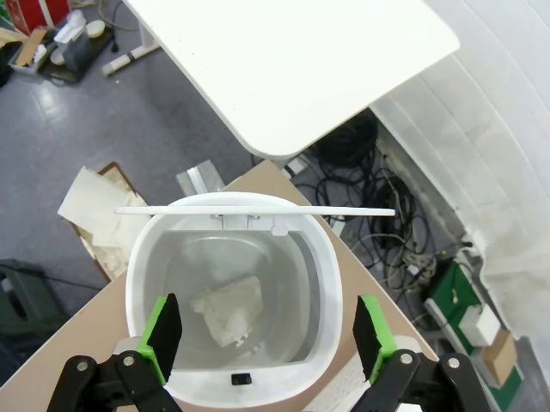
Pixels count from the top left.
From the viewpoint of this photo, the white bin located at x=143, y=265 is 17 centimetres away.
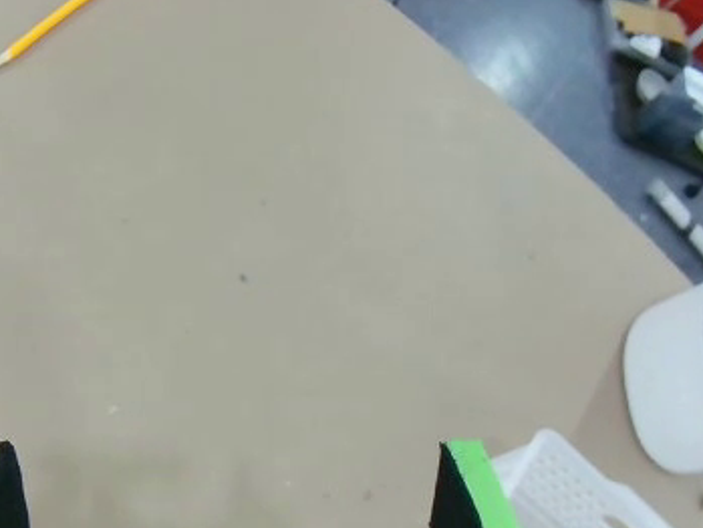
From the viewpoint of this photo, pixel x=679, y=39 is 192 centimetres away.
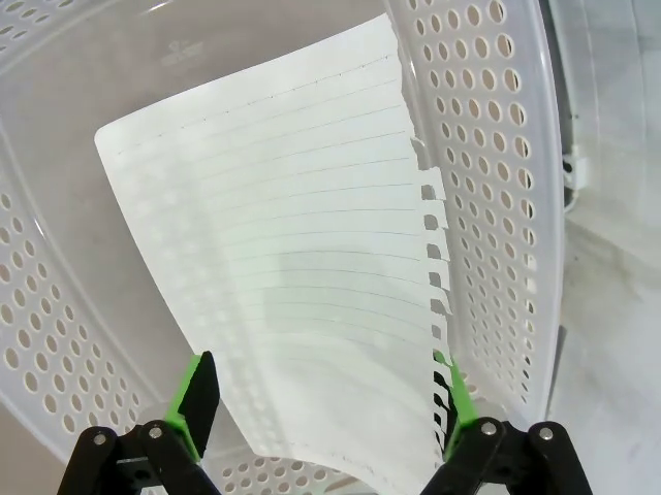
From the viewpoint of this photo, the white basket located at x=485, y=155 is 14 centimetres away.
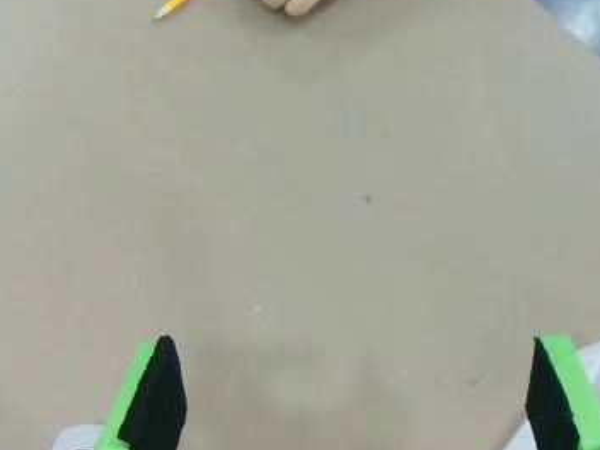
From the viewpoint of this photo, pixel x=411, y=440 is 41 centimetres away.
